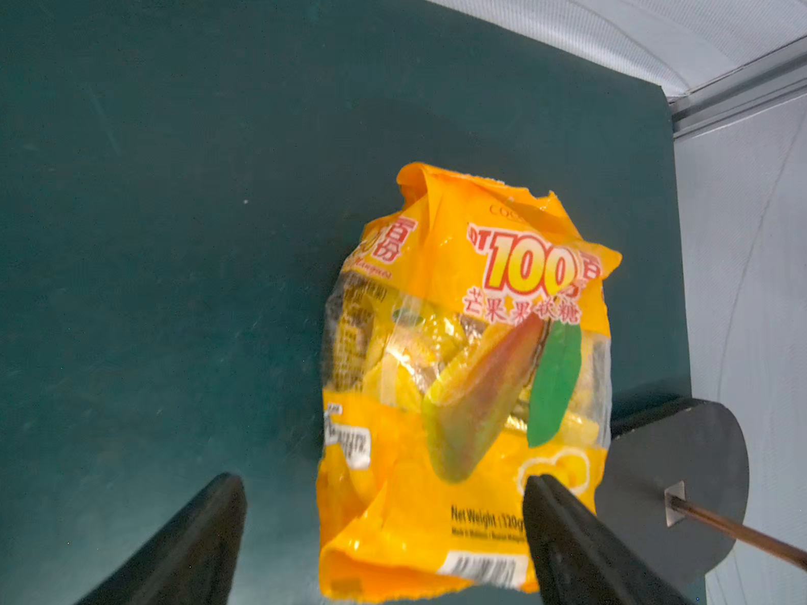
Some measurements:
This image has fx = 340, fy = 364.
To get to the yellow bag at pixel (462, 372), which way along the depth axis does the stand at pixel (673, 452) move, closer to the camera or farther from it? closer
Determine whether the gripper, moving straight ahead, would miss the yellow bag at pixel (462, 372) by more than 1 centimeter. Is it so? yes
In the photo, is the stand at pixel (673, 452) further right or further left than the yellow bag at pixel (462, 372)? right
